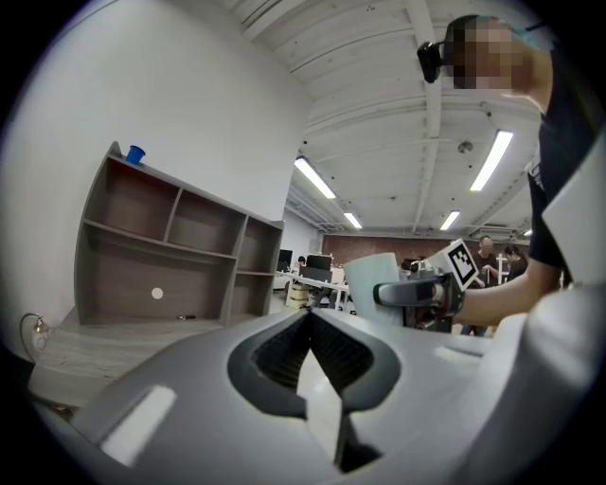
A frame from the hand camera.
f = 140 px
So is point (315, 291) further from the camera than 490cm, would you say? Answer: no
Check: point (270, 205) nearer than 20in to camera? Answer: no
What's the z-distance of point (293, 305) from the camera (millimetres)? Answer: Looks like 3229mm.
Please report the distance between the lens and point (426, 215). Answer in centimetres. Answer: I'd say 333.7cm.
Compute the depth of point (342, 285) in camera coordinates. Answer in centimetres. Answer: Looks like 261.9cm.
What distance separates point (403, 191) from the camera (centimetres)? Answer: It's 263.9cm away.
